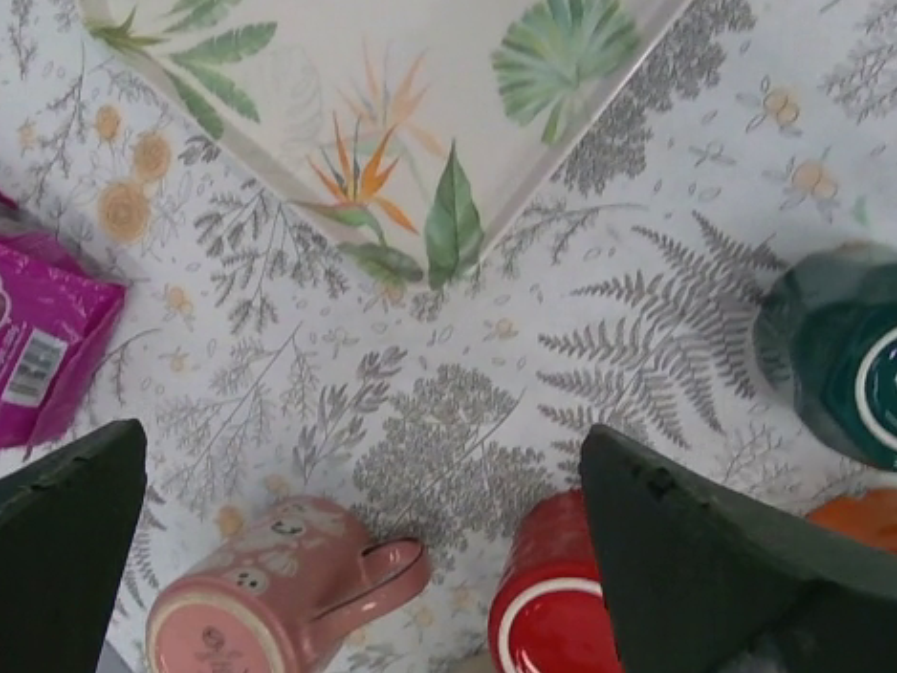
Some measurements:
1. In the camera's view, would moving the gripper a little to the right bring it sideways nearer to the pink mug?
no
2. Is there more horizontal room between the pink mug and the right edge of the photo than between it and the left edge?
yes
